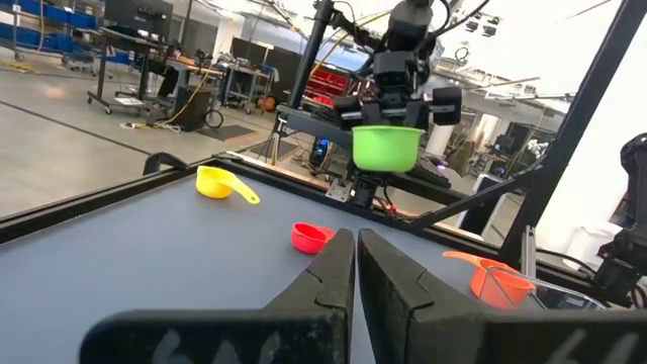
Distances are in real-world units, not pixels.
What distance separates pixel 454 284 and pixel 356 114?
346 mm

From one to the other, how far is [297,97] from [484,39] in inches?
154.74

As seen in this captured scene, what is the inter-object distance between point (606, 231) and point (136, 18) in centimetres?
571.0

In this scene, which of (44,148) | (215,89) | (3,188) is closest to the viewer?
(3,188)

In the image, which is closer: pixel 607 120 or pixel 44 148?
pixel 44 148

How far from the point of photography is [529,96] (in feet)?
13.610

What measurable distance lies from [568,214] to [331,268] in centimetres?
410.0

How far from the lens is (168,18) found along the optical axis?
4111 mm

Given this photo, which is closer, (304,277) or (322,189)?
(304,277)

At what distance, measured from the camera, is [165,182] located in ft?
2.014

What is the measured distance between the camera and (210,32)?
15.856ft

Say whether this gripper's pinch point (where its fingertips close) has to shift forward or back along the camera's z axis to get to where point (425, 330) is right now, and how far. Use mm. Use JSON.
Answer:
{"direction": "back", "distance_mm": 57}

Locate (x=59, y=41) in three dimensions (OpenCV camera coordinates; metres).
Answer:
(-3.825, -2.053, 4.637)

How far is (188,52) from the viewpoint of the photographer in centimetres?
480.4

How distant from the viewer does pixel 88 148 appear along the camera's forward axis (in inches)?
117.85

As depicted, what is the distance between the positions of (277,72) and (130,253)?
17.240 feet

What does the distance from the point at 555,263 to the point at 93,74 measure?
699.8cm

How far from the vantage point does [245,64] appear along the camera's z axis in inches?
198.69

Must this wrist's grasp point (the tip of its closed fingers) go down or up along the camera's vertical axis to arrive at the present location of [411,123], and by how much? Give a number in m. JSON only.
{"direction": "up", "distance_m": 0.107}

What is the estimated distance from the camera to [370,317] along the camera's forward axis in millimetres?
87

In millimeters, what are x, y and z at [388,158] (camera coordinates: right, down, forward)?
(72, -31, 379)

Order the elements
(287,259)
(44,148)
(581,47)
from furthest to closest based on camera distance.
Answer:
(581,47) → (44,148) → (287,259)

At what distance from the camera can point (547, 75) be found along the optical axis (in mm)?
4009

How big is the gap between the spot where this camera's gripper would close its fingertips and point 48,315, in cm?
32.0

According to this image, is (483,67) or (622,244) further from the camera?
(483,67)

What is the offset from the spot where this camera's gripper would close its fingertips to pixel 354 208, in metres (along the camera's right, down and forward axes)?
(0.055, 0.035, 0.656)

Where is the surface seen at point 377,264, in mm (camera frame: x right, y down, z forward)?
(12, 19, 79)
